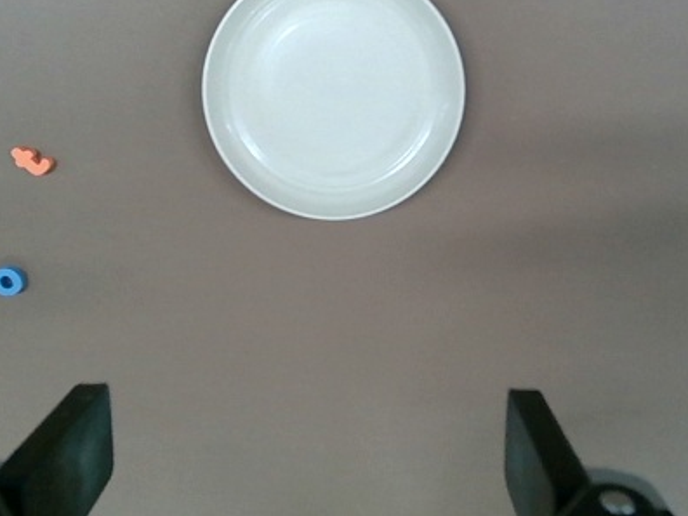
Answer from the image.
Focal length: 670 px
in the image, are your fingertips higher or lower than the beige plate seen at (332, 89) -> In the image, the fingertips appear lower than the beige plate seen at (332, 89).
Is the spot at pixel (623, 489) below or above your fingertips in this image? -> The spot at pixel (623, 489) appears below the fingertips in the image.
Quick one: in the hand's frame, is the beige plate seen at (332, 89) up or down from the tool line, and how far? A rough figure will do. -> The gripper should go 3 in up.
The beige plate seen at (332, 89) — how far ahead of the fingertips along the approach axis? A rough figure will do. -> Around 15 in to go.
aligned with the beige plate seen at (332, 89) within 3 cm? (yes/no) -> no
